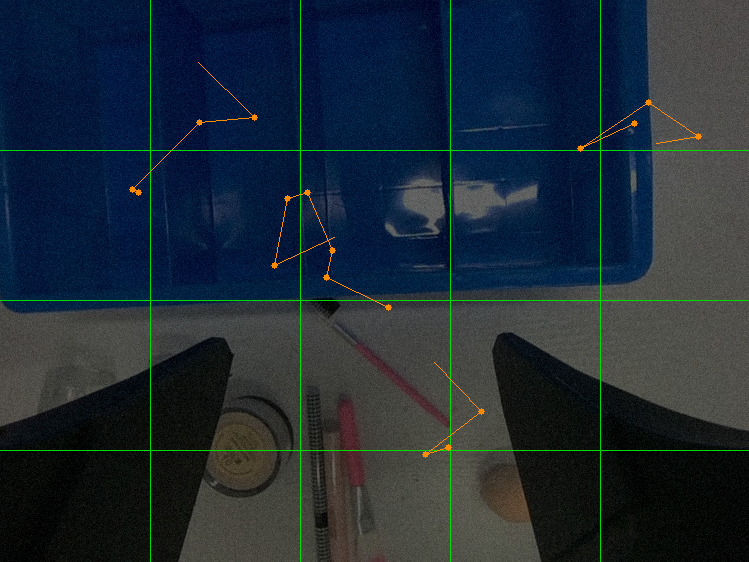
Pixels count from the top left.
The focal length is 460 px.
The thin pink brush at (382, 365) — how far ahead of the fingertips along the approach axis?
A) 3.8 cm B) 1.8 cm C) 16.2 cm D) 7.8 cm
D
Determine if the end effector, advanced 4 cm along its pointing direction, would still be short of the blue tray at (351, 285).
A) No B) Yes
B
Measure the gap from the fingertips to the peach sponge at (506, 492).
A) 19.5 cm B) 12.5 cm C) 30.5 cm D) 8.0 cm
A
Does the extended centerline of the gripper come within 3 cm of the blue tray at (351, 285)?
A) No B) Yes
A
